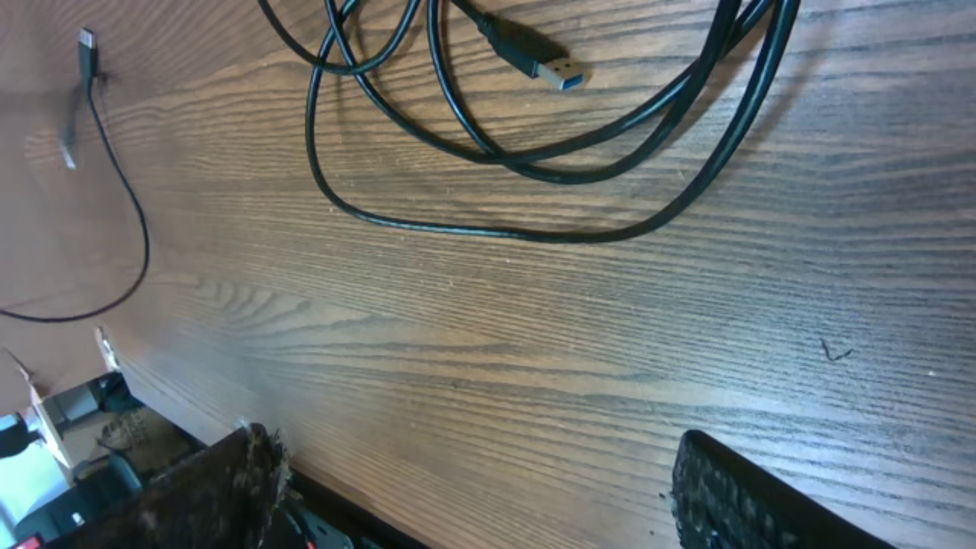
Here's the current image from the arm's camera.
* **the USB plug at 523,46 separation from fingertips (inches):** 6.1
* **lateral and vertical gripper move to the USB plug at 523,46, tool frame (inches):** right by 0.6, up by 2.8
